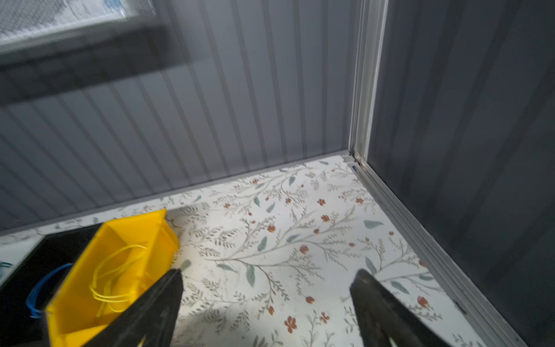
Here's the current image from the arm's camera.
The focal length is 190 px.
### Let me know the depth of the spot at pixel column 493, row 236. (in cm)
25.2 cm

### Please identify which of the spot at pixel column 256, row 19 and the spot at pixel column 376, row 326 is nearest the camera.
the spot at pixel column 376, row 326

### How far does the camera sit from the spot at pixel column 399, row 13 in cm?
32.6 cm

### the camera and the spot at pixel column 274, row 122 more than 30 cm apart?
yes

